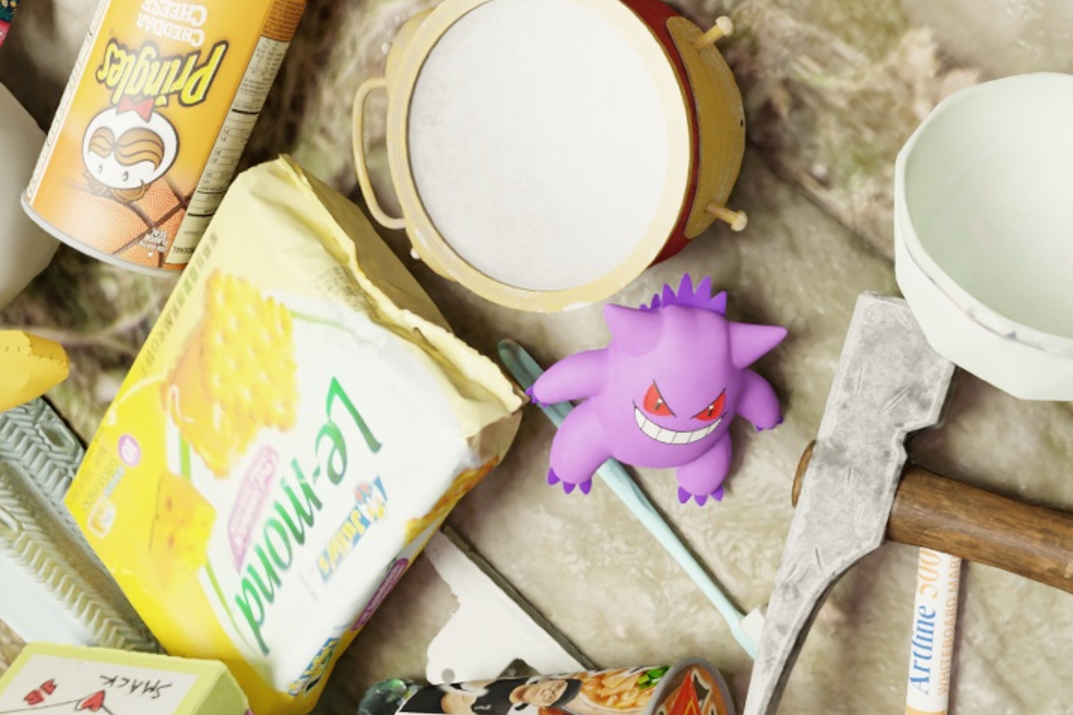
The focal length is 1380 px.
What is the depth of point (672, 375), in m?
0.508
